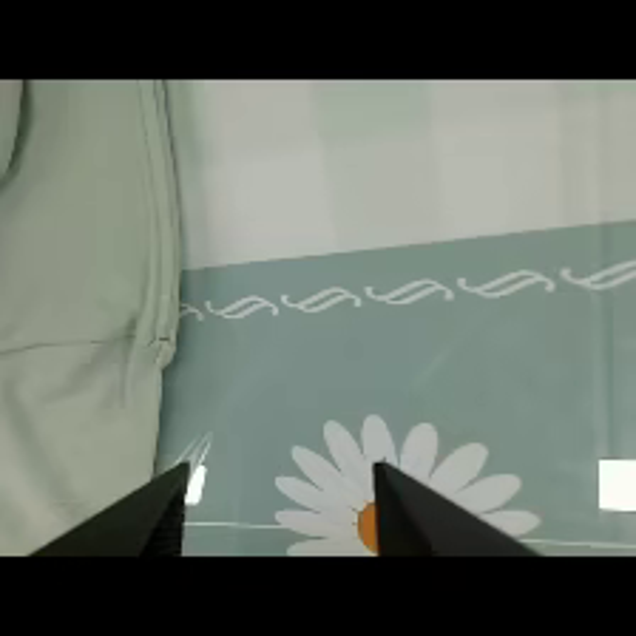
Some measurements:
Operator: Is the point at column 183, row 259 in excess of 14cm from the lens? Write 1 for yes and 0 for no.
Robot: 1
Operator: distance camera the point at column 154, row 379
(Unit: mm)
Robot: 331mm
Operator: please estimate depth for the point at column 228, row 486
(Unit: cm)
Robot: 34.4cm
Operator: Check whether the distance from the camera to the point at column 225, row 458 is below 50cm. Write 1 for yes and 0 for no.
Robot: 1
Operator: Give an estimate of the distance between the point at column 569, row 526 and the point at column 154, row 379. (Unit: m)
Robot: 0.208m
